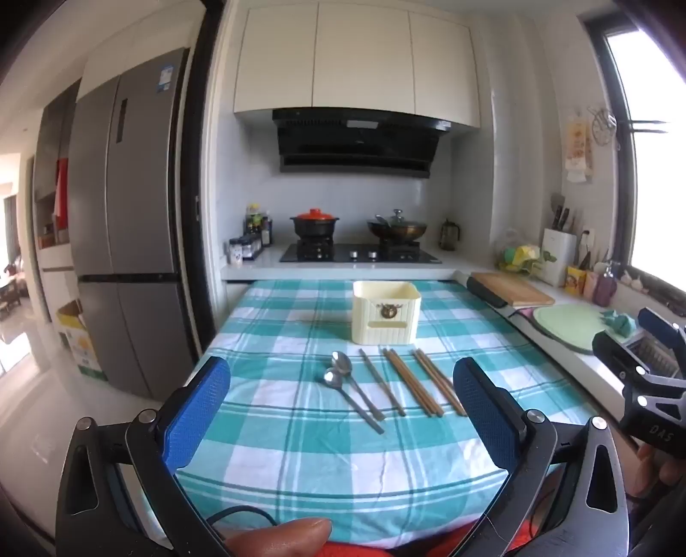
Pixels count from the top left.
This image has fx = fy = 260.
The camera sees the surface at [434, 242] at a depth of 167.1 cm.
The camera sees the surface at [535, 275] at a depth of 102.1 cm.
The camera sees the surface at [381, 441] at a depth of 36.1 cm.
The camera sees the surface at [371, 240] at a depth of 164.9 cm.
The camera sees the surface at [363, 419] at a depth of 41.2 cm.
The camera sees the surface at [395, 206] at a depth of 159.3 cm.
